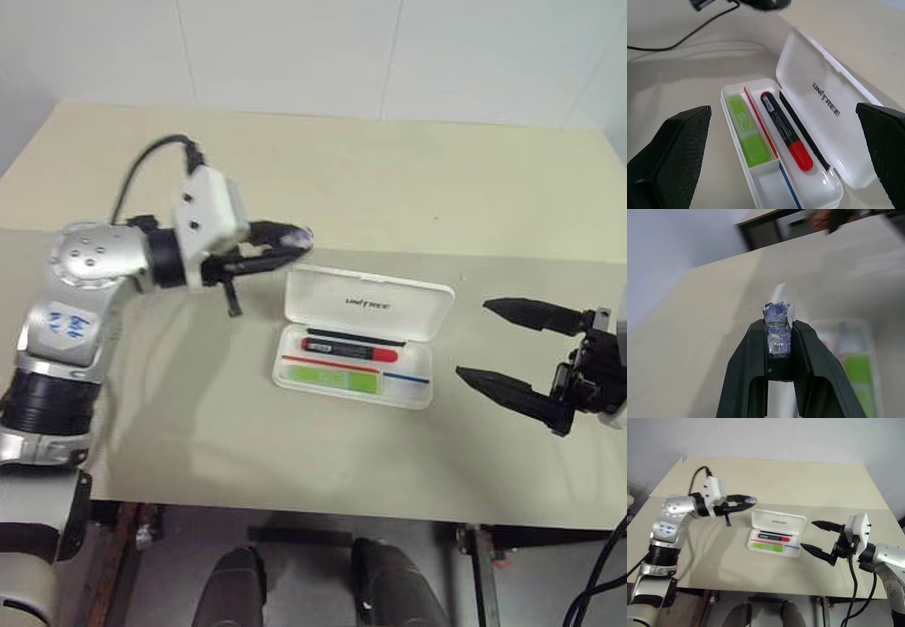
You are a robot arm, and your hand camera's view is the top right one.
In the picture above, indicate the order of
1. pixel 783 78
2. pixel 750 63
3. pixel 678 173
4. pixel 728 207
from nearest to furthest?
pixel 678 173 → pixel 728 207 → pixel 783 78 → pixel 750 63

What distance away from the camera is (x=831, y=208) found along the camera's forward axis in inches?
8.34

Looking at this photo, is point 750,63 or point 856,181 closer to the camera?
point 856,181

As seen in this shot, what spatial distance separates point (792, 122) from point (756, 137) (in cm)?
5.8

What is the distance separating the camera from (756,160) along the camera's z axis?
9.31 inches

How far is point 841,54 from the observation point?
0.44 meters

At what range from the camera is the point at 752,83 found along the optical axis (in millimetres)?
330

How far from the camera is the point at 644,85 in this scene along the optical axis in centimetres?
33.9

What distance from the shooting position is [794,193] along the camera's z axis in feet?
0.70

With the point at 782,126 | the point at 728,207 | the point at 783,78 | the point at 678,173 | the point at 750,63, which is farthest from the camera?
the point at 750,63

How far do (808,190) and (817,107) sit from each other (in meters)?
0.10

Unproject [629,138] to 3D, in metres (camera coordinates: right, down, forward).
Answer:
(-0.169, 0.042, 0.267)

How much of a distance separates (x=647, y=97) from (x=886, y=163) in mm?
330

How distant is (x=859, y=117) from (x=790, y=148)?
0.518 feet

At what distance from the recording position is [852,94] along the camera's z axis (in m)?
0.21

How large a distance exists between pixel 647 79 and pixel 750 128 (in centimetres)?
20.6

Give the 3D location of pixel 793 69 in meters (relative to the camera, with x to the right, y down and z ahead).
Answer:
(0.039, -0.050, 0.300)

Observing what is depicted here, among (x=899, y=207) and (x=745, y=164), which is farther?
(x=745, y=164)

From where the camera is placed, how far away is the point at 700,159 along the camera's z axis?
88 mm

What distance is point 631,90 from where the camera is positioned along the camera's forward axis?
32.9 centimetres

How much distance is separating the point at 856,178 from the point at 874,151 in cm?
14.9

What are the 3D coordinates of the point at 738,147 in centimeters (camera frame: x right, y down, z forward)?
(-3.2, 4.9, 25.1)

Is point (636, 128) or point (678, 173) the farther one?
point (636, 128)
